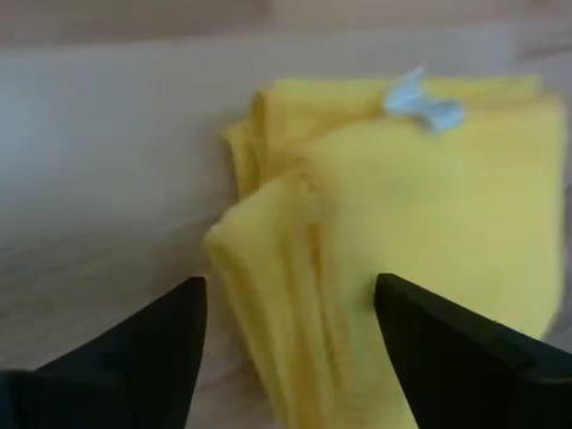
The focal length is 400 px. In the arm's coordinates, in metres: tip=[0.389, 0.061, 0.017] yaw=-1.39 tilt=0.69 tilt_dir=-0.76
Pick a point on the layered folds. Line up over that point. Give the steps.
Layered folds: pixel (274, 293)
Going straight down, the gripper lands at: (289, 292)
Offset right in the picture ≈ -0.010 m
Offset up in the picture ≈ 0.001 m
Picture right, in the arm's axes = (cos(yaw), sin(yaw)) = (cos(-1.39), sin(-1.39)) = (0.180, -0.984)
Picture up, in the arm's axes = (-sin(yaw), cos(yaw)) = (0.984, 0.180)
Move = offset right × picture right + offset up × picture up = -0.010 × (0.180, -0.984) + 0.001 × (0.984, 0.180) = (-0.001, 0.010) m
New position = tip + move = (0.389, 0.061) + (-0.001, 0.010) = (0.388, 0.071) m
Length of the move = √((-0.001)² + 0.010²) = 0.010 m
Lined up to begin with (within 0.02 m)? 0.010 < 0.02, so yes
